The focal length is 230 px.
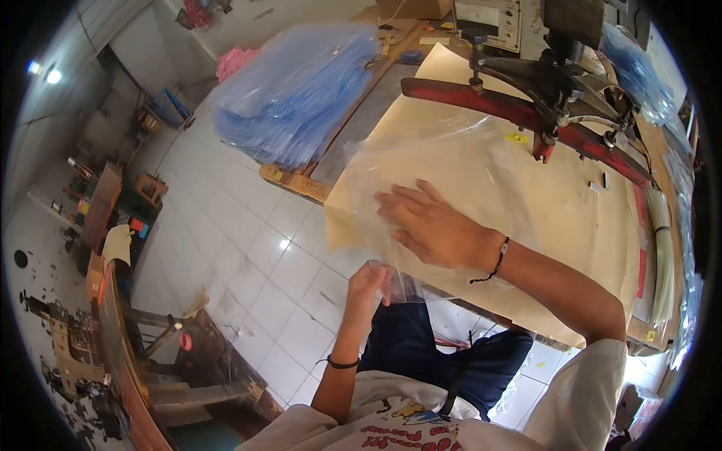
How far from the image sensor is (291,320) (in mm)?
1213

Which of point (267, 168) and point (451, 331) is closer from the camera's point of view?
point (267, 168)

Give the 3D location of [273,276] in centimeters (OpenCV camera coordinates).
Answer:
(-52.7, 34.8, 138.1)

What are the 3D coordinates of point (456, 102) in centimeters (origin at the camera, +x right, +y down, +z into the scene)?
(15.9, -19.0, 30.8)

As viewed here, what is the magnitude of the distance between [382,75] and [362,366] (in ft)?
2.437

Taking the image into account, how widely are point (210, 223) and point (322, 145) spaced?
70.08 inches

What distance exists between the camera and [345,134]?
44.8 centimetres

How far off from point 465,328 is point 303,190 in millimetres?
971

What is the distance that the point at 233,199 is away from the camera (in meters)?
1.729

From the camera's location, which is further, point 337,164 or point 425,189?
point 337,164

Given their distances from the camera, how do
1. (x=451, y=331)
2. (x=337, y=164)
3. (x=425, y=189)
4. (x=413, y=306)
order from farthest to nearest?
1. (x=451, y=331)
2. (x=413, y=306)
3. (x=337, y=164)
4. (x=425, y=189)

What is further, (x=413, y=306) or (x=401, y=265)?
(x=413, y=306)

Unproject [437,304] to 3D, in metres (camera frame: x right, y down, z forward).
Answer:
(0.392, 0.403, 1.021)

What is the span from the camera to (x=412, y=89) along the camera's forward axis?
0.332 m

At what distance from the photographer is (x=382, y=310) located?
0.584 meters

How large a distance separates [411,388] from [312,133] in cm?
54.4

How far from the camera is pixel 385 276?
347mm

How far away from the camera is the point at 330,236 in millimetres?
403

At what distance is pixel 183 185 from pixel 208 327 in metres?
1.758

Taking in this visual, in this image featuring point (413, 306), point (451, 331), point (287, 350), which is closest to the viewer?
point (413, 306)

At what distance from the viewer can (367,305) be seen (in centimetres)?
33.2

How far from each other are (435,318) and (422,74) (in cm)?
100.9

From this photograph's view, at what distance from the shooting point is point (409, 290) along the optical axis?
33.9 centimetres
